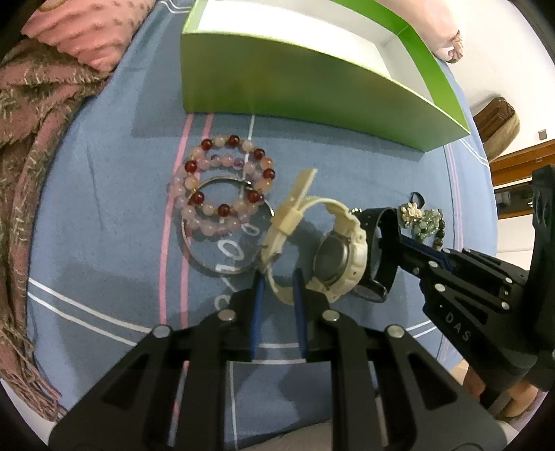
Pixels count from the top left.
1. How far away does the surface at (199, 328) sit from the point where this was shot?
6cm, roughly.
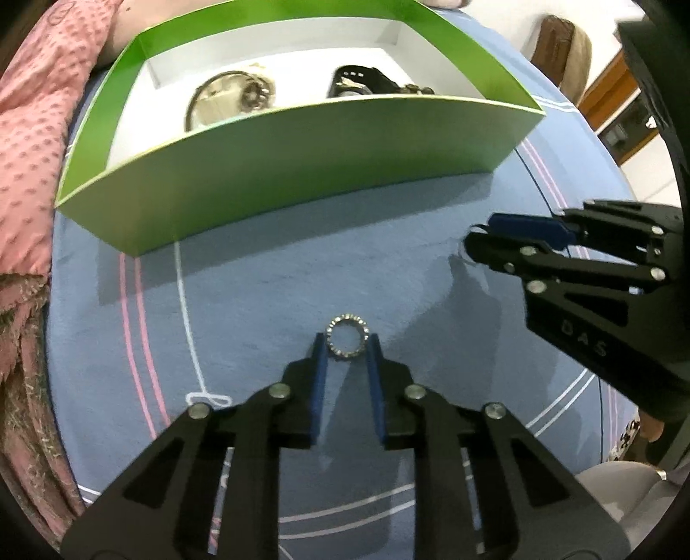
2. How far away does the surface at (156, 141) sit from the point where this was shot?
15cm, roughly.
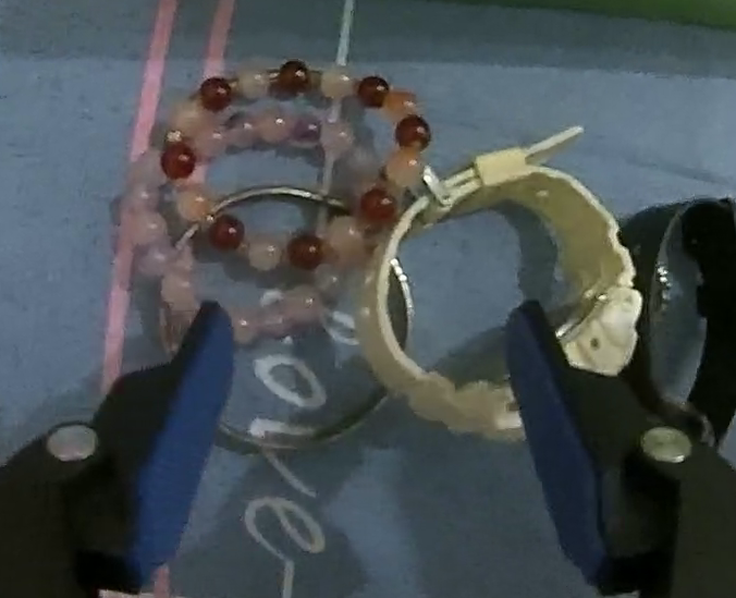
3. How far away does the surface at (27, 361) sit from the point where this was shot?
14cm, roughly.
